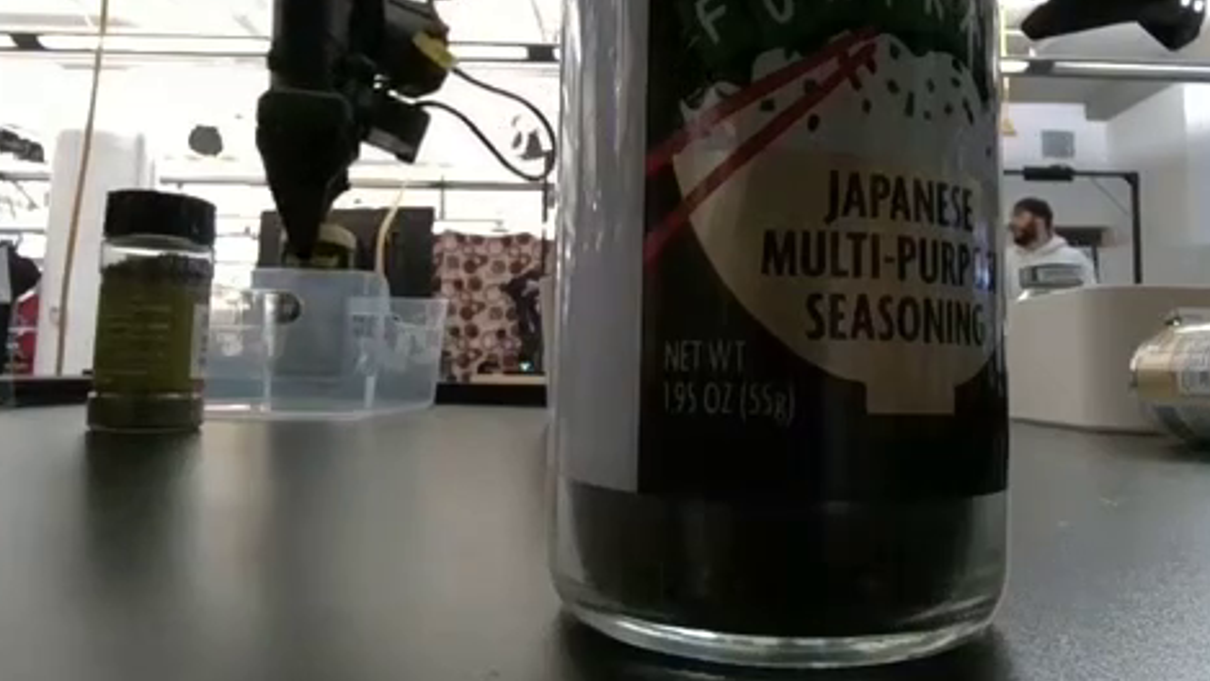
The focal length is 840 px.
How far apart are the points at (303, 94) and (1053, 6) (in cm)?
43.3
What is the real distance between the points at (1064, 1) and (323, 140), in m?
0.451
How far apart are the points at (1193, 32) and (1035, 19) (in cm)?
9.9
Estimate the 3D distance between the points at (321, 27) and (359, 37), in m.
0.051
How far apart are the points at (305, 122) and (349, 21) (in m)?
0.134
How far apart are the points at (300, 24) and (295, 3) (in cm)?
1.6
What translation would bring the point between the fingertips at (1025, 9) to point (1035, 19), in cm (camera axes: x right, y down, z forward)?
1.2, 0.0, 1.5
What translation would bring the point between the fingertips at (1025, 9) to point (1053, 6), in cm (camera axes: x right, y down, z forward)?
2.0, -0.6, 1.4
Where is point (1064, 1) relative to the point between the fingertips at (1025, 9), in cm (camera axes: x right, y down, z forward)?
2.5, -0.8, 1.4
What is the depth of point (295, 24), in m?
0.592
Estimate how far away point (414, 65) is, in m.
0.667
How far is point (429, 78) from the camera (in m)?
0.684
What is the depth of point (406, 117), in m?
0.614
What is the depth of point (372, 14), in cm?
64.7
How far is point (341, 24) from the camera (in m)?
0.611
